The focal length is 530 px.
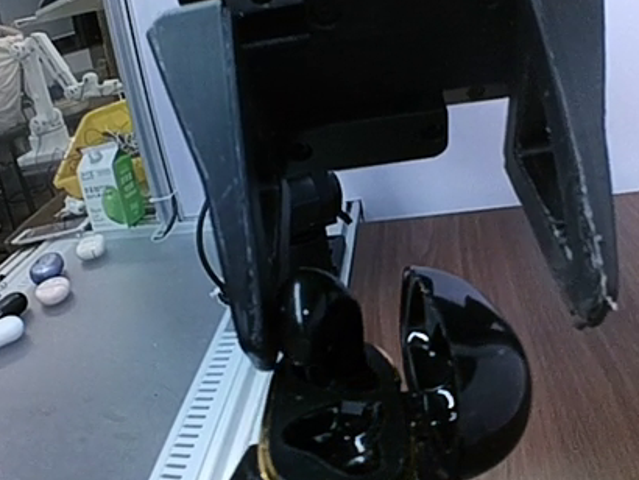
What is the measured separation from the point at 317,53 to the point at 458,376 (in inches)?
3.33

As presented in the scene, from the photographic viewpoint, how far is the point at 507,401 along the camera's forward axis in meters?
0.081

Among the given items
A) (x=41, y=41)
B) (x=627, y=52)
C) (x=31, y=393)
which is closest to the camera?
(x=31, y=393)

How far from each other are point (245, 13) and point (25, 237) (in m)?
0.885

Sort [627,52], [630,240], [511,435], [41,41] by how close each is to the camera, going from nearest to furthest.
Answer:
[511,435] → [630,240] → [627,52] → [41,41]

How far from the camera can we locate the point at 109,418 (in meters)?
0.434

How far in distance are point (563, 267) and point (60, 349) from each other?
56.6 cm

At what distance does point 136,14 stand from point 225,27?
66.3 cm

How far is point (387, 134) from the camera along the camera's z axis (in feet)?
0.491

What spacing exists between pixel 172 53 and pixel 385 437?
3.39 inches

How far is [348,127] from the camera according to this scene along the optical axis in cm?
14.7

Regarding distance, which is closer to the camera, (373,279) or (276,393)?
(276,393)

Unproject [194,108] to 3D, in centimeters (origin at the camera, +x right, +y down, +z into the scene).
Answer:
(-2.5, -2.6, 10.2)

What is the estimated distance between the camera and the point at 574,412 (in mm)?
357

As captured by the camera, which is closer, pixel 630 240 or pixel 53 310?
pixel 630 240

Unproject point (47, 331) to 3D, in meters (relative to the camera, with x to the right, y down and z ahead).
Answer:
(-0.328, 0.116, 0.579)

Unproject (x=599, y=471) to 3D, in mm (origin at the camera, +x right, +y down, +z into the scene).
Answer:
(188, 162, 304)

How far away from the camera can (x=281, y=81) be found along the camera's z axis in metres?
0.133

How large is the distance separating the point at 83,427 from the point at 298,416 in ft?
1.411

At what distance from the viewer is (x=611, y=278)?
84 millimetres

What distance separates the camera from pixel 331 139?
15.0cm

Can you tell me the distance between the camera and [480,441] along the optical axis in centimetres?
8.0

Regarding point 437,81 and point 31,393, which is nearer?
point 437,81
